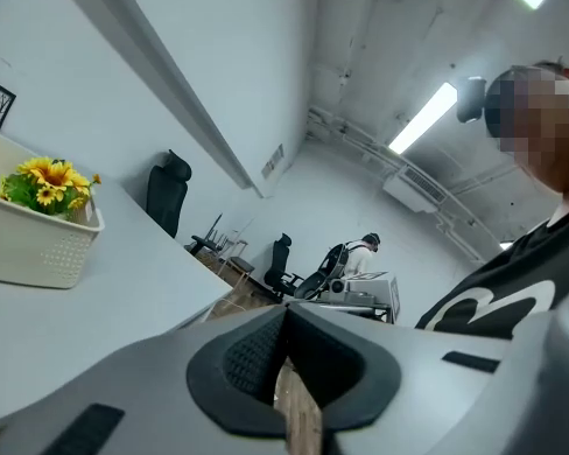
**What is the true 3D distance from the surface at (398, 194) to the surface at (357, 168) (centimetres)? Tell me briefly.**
Around 94 centimeters.

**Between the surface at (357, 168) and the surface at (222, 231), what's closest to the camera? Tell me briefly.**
The surface at (222, 231) sits closer.

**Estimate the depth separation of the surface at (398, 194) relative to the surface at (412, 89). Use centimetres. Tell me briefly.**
The surface at (398, 194) sits 150 centimeters further back.

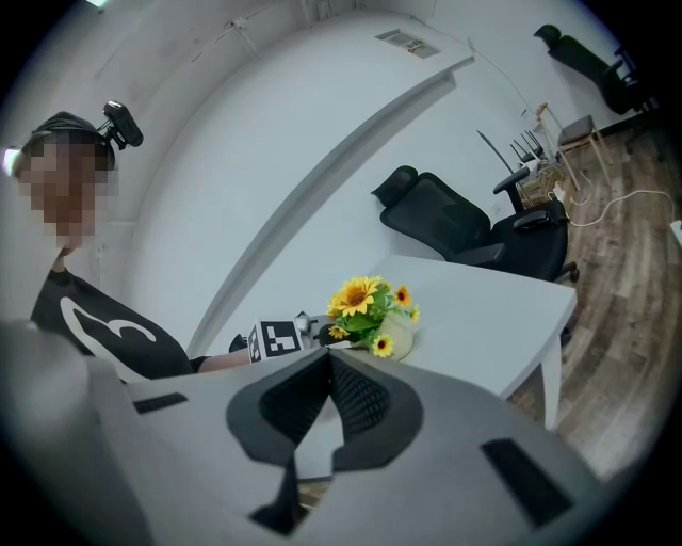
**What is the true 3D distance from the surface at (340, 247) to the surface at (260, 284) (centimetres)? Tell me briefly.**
Around 66 centimeters.

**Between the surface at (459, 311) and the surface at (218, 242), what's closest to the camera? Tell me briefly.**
The surface at (459, 311) sits closer.

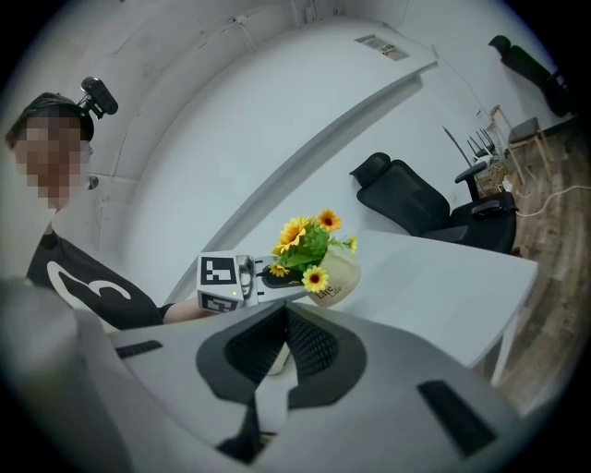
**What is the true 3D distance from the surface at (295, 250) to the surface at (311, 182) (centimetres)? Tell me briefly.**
Around 91 centimeters.

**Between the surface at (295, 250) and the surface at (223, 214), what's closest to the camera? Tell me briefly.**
The surface at (295, 250) sits closer.

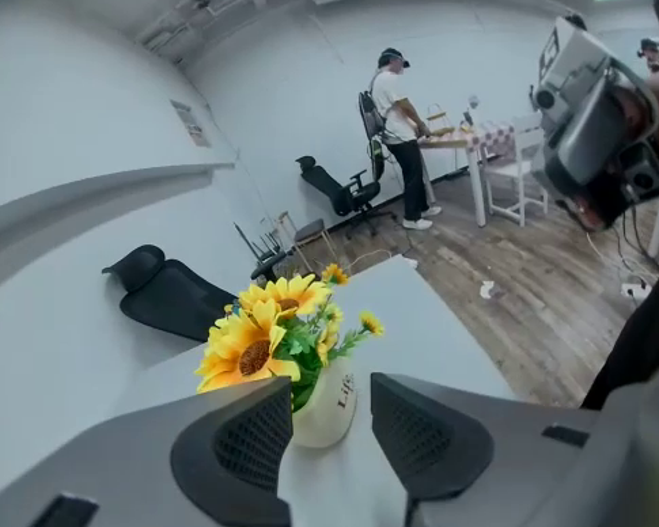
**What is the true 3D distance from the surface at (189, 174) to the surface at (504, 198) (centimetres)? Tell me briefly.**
Around 304 centimeters.

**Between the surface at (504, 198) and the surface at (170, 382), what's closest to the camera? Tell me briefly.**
The surface at (170, 382) sits closer.

